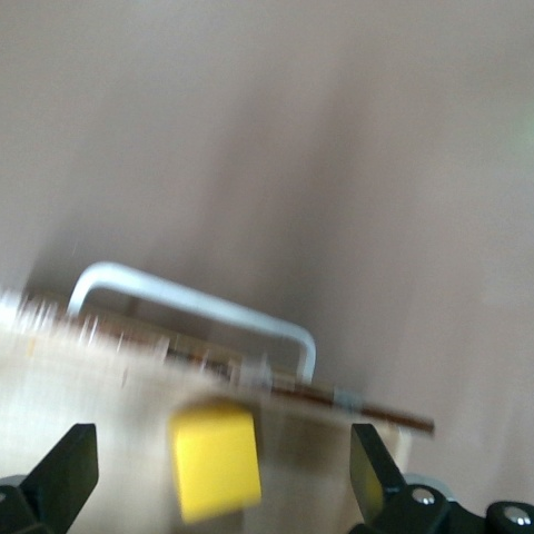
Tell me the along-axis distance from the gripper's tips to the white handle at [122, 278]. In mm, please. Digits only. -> 253
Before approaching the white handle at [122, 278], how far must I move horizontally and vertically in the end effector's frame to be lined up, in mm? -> 113 to the left, then 34 up
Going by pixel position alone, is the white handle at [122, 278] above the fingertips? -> yes
